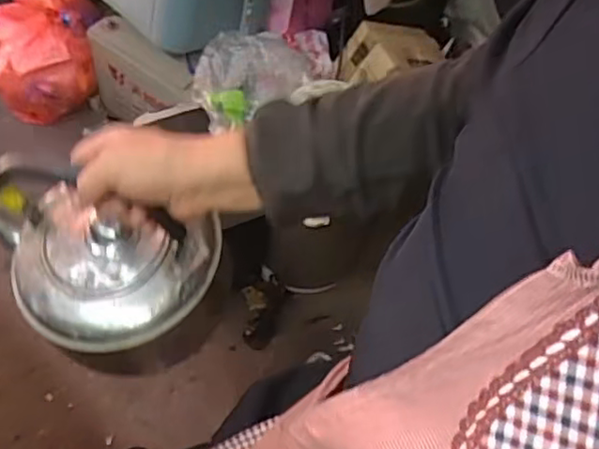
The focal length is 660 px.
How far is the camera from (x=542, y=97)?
27.1 centimetres

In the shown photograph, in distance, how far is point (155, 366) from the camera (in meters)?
0.717

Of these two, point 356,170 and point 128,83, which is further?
point 128,83

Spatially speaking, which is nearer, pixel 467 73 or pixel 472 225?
pixel 472 225

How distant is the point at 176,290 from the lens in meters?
0.657

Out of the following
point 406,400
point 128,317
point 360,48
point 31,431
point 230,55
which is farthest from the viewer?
point 360,48

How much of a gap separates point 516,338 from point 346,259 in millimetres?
1112

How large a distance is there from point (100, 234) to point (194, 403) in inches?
23.17

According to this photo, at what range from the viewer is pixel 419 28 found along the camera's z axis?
57.74 inches

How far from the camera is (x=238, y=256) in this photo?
1258 millimetres

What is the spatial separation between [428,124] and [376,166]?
48 mm

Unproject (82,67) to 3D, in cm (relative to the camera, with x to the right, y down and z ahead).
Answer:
(-47.8, -34.3, 143.8)

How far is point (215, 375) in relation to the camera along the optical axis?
46.69 inches

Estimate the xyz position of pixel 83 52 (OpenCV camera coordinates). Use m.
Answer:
(-0.470, -0.371, 1.422)

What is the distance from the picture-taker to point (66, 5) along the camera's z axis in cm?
143.5

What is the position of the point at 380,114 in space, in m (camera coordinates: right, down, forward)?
(0.058, -0.080, 0.496)

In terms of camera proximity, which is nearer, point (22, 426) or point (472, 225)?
point (472, 225)

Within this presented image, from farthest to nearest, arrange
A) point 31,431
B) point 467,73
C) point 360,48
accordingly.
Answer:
point 360,48 → point 31,431 → point 467,73

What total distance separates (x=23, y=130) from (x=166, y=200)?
1.090 metres

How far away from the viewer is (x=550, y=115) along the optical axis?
0.862 ft

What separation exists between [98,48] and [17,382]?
2.363 ft

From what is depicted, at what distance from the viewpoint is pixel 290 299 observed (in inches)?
51.55

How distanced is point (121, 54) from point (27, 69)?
0.211 meters
